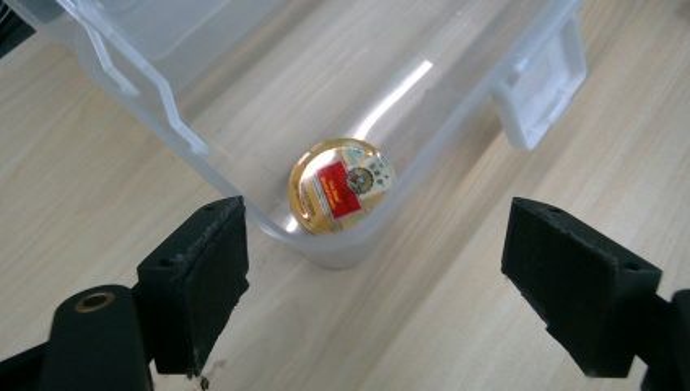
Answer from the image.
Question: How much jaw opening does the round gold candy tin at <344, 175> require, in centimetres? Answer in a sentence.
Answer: The breadth of the round gold candy tin at <344, 175> is about 7 cm.

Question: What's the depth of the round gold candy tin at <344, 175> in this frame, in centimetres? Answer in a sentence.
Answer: Measured from the camera, the round gold candy tin at <344, 175> is 23 cm away.

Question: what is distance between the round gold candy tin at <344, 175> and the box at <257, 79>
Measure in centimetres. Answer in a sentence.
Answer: A straight line from the round gold candy tin at <344, 175> to the box at <257, 79> would be 12 cm long.

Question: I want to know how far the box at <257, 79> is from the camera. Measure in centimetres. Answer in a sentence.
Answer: The distance between the lens and the box at <257, 79> is 29 cm.

